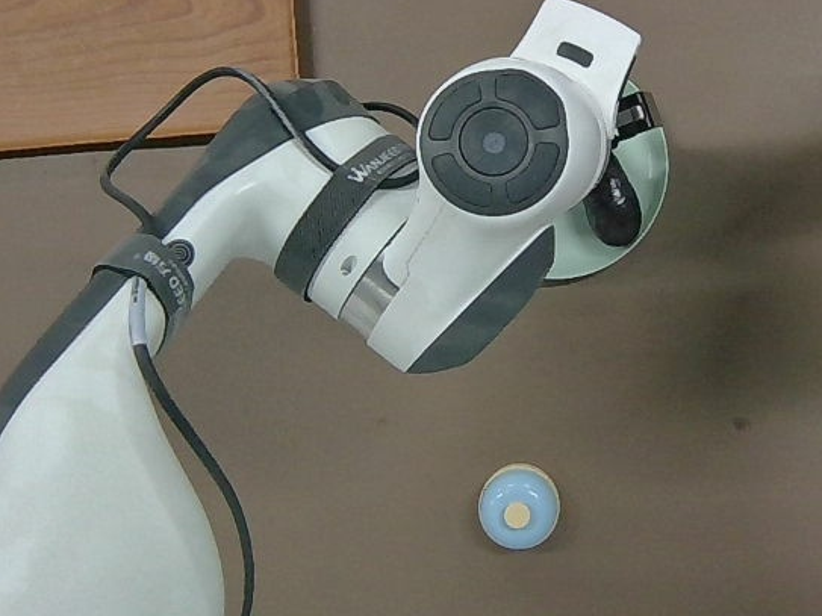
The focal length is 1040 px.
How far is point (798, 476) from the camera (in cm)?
83.8
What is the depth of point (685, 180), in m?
0.852
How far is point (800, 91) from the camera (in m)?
0.860
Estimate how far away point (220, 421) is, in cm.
83.7
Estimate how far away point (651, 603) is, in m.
0.822
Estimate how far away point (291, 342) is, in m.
0.842
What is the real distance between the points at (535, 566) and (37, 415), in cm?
49.7
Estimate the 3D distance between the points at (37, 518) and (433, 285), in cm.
19.8
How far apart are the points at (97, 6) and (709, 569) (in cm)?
67.5
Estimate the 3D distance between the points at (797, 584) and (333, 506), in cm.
37.4
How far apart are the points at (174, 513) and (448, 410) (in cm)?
44.7
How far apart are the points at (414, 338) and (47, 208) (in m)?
0.472
